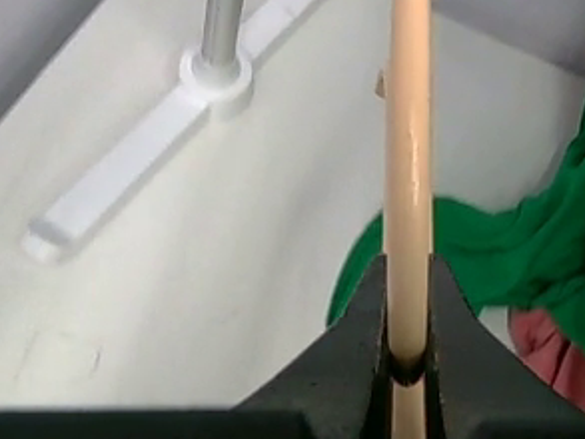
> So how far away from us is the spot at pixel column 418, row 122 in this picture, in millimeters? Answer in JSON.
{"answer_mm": 105}
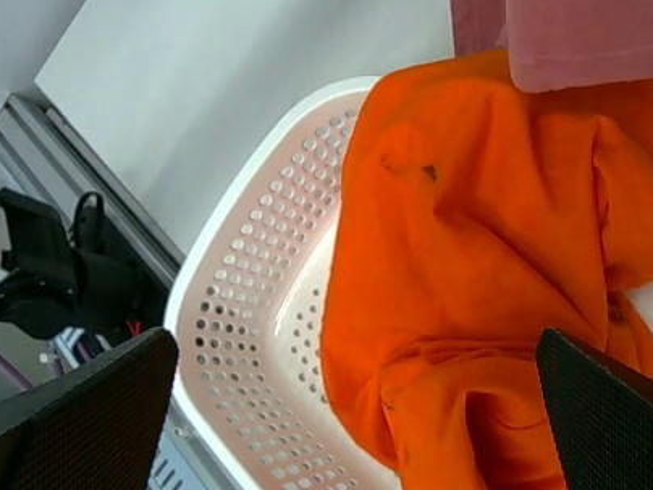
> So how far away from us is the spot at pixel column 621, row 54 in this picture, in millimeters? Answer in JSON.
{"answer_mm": 224}
